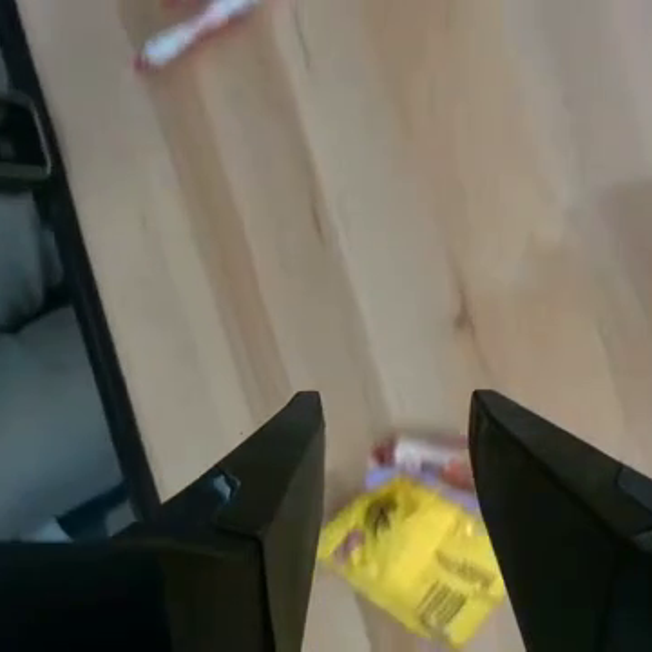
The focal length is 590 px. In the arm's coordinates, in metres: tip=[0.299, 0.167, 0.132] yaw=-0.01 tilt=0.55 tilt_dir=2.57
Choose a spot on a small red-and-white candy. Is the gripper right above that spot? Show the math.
Small red-and-white candy: at (422, 451)
Spot straight below the gripper: (541, 348)
Error right in the image ~ -0.044 m
Error up in the image ~ -0.044 m
Image right, in the arm's axes = (cos(yaw), sin(yaw)) = (cos(-0.01), sin(-0.01)) = (1.000, -0.010)
Image up, in the arm's axes = (-sin(yaw), cos(yaw)) = (0.010, 1.000)
Move = error right * image right + error up * image up = -0.044 * (1.000, -0.010) + (-0.044) * (0.010, 1.000) = (-0.044, -0.044) m
Target = tip + move = (0.299, 0.167) + (-0.044, -0.044) = (0.255, 0.123) m
Distance to move = sqrt((-0.044)**2 + (-0.044)**2) = 0.062 m
Lined up (within 0.02 m)? 0.062 >= 0.02, so no
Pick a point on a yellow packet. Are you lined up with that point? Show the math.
Yellow packet: at (415, 555)
Spot straight below the gripper: (541, 348)
Error right in the image ~ -0.043 m
Error up in the image ~ -0.085 m
Image right, in the arm's axes = (cos(yaw), sin(yaw)) = (cos(-0.01), sin(-0.01)) = (1.000, -0.010)
Image up, in the arm's axes = (-sin(yaw), cos(yaw)) = (0.010, 1.000)
Move = error right * image right + error up * image up = -0.043 * (1.000, -0.010) + (-0.085) * (0.010, 1.000) = (-0.044, -0.085) m
Target = tip + move = (0.299, 0.167) + (-0.044, -0.085) = (0.255, 0.082) m
Distance to move = sqrt((-0.044)**2 + (-0.085)**2) = 0.096 m
Lined up (within 0.02 m)? 0.096 >= 0.02, so no
